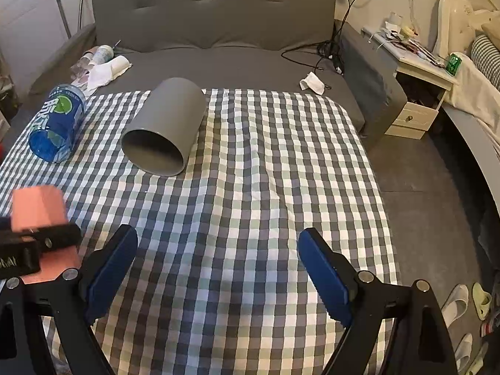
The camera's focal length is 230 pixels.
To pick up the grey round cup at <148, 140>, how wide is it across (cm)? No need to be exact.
7cm.

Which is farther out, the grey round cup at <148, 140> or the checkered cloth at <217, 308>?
The grey round cup.

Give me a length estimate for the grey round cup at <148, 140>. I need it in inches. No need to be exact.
5in.

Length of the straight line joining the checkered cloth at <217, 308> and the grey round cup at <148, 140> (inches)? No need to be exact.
8in.

